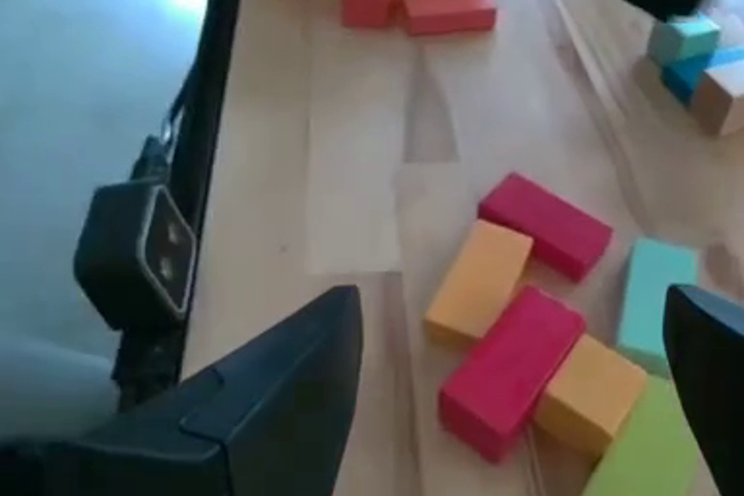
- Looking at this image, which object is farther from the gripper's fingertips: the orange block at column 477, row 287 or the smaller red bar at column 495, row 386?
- the orange block
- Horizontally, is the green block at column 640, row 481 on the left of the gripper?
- nope
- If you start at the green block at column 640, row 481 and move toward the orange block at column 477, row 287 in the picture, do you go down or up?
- up
